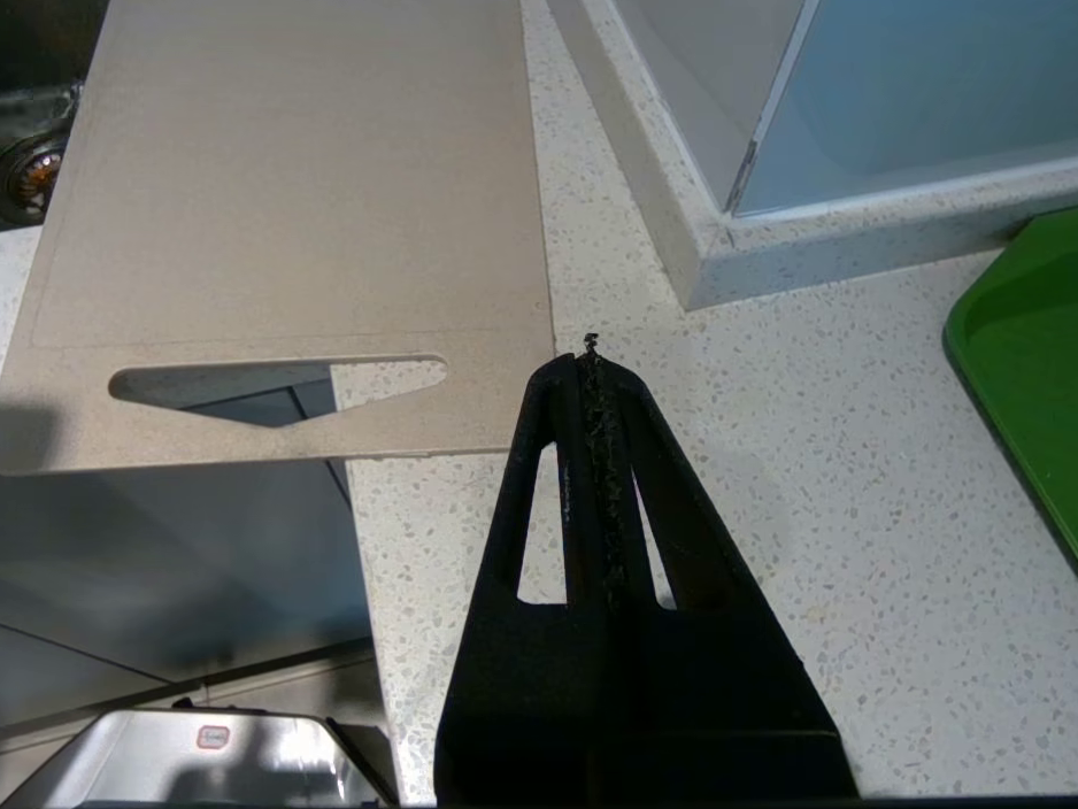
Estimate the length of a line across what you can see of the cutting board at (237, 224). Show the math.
Physical size ≈ 25.5 cm
Edge pixels: (42, 234), (541, 209)
Size in pixels = √((541 − 42)² + (234 − 209)²) = 500 px
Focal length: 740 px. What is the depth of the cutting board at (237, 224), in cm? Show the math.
Depth = focal length × physical size / size in pixels = 740 × 25.5 / 500 = 37.7 cm
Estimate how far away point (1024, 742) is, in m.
0.273
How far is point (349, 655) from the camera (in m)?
1.199
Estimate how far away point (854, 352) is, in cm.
35.7
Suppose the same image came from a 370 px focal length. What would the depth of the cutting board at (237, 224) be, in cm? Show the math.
Depth = focal length × physical size / size in pixels = 370 × 25.5 / 500 = 18.9 cm
